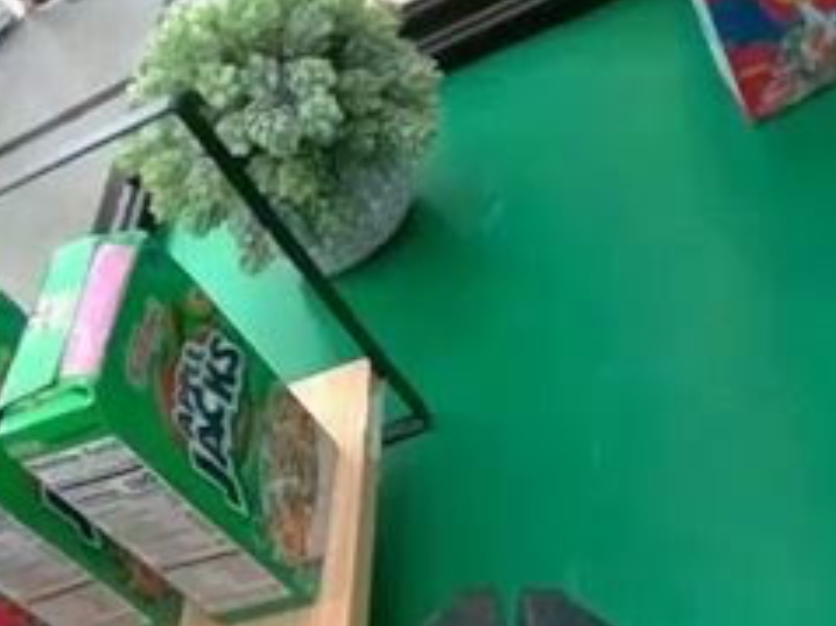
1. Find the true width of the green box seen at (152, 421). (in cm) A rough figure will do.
8 cm
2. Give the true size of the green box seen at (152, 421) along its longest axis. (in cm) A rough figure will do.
13 cm
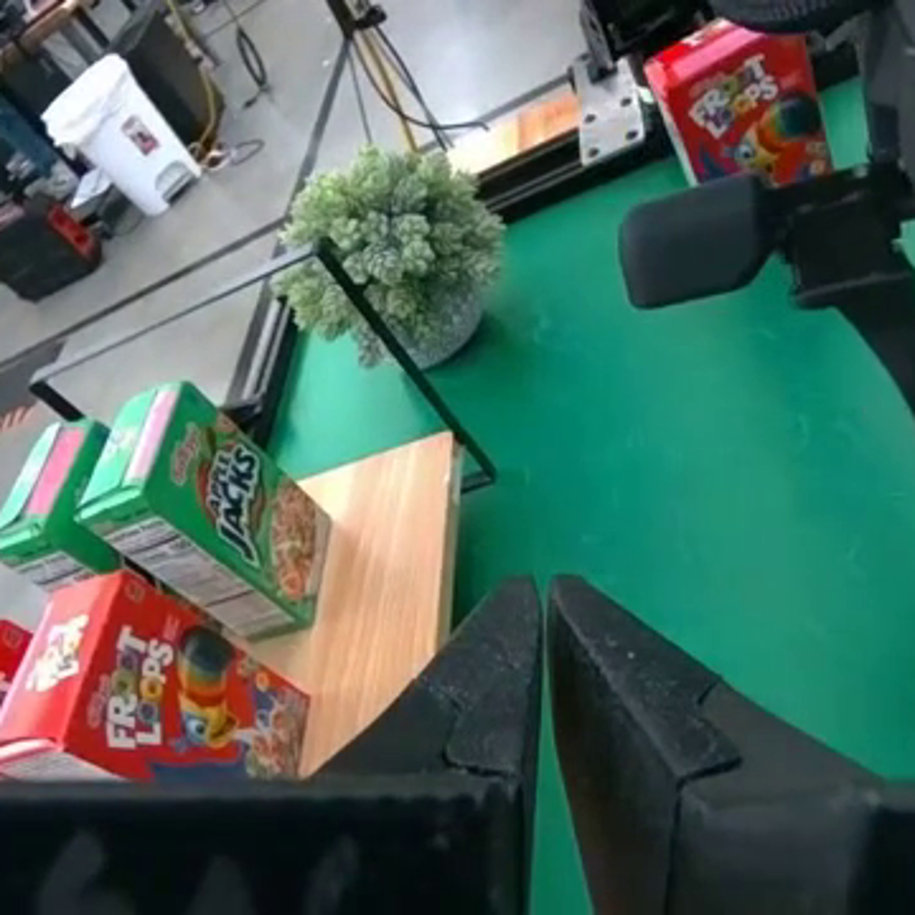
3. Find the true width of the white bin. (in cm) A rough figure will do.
35 cm
